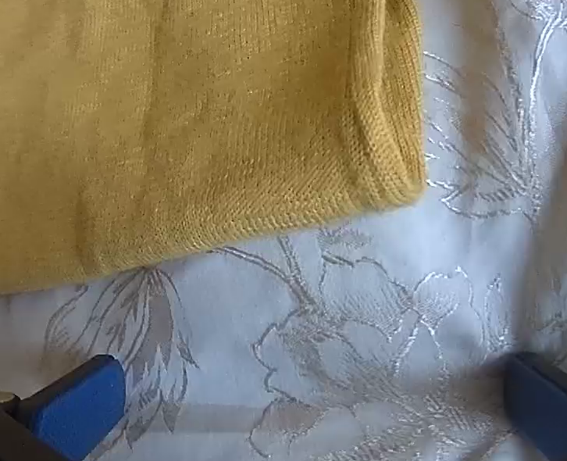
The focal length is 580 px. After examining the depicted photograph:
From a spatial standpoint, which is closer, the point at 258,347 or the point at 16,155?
the point at 258,347

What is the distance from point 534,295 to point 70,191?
0.12 meters

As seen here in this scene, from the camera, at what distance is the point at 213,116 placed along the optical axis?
136mm

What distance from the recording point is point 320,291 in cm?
12.7

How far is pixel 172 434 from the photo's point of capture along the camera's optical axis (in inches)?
5.46

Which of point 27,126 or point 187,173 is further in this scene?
point 27,126

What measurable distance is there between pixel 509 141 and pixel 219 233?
0.07 metres

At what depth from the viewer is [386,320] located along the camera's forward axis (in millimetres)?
119

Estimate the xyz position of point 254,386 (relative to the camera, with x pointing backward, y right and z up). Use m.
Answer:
(-0.133, -0.007, -0.036)

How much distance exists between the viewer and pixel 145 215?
13.4 cm

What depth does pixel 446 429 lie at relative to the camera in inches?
4.47

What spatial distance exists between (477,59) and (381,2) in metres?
0.03

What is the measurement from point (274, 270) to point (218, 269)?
0.02m

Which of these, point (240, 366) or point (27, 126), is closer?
point (240, 366)

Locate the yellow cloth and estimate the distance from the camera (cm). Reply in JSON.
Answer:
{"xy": [125, 29], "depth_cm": 16.1}

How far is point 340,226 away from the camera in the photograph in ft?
0.41

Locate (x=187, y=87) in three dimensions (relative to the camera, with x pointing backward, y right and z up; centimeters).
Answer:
(-14.3, -2.4, 3.6)

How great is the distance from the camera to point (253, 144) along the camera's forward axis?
129 millimetres
